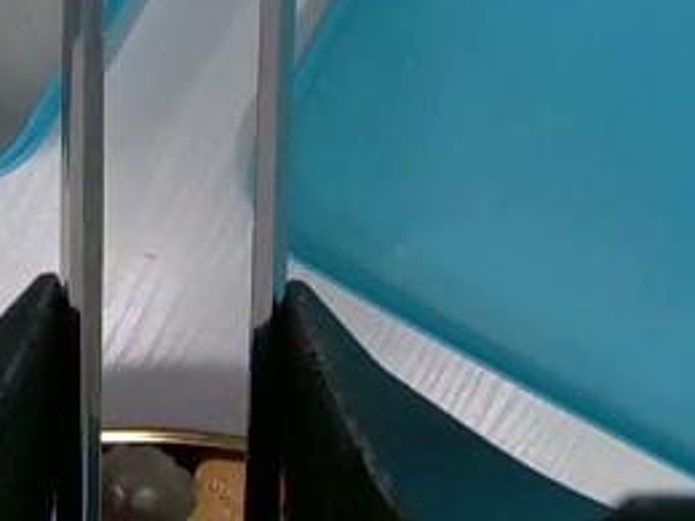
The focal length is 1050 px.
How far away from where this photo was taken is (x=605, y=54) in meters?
0.273

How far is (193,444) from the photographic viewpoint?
0.264m

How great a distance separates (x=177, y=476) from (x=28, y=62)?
4.36 inches

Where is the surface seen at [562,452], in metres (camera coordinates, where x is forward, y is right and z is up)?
(0.294, 0.056, -0.051)

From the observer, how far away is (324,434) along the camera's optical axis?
0.096 metres

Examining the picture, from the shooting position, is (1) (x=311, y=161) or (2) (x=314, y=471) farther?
(1) (x=311, y=161)

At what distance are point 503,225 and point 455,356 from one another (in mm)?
37

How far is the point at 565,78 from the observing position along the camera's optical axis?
273mm

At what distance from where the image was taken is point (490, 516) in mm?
74

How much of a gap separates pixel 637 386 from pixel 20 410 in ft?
0.729

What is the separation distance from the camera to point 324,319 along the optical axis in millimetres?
130

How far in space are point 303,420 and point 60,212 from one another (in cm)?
17.6

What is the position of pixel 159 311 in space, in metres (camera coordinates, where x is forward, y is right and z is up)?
(0.274, -0.050, -0.013)

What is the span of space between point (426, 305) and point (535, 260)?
3.1cm

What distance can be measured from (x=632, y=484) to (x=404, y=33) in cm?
13.6

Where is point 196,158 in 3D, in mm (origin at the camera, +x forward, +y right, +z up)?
(267, -39, 26)

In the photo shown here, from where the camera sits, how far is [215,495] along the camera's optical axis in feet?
0.881

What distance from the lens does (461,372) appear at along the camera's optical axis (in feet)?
0.939

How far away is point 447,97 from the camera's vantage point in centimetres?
27.1
